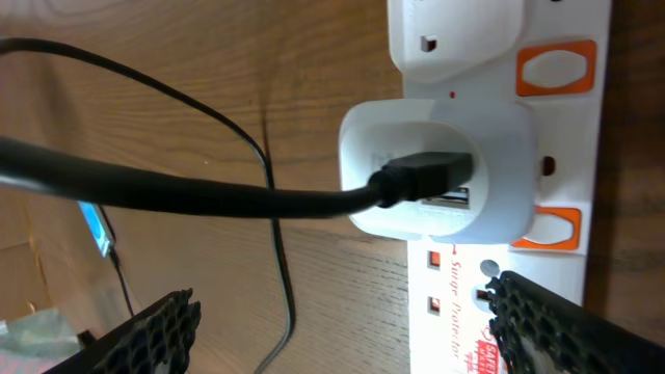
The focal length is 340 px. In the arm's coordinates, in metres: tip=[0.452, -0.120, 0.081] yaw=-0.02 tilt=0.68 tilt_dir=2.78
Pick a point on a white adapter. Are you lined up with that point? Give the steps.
White adapter: at (481, 214)
Spot straight below the gripper: (425, 238)
Error right in the image ~ 0.030 m
Error up in the image ~ 0.025 m
Image right, in the arm's axes = (cos(yaw), sin(yaw)) = (cos(-0.02), sin(-0.02)) = (1.000, -0.020)
Image up, in the arm's axes = (-sin(yaw), cos(yaw)) = (0.020, 1.000)
Move = error right * image right + error up * image up = 0.030 * (1.000, -0.020) + 0.025 * (0.020, 1.000) = (0.030, 0.024) m
Target = tip + move = (0.452, -0.120) + (0.030, 0.024) = (0.482, -0.096) m
Distance to move = sqrt(0.030**2 + 0.024**2) = 0.038 m
Lined up (within 0.02 m)? 0.038 >= 0.02, so no
